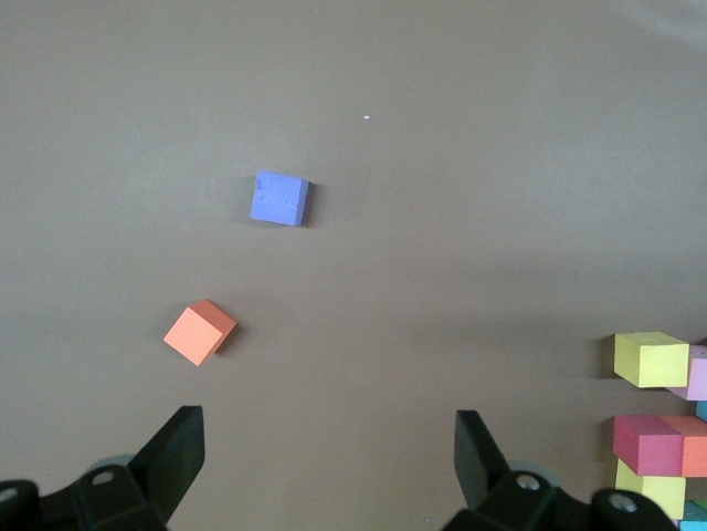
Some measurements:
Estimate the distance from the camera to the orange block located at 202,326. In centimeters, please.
57.1 cm
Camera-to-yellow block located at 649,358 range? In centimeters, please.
56.4 cm
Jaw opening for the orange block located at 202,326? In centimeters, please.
6.3 cm
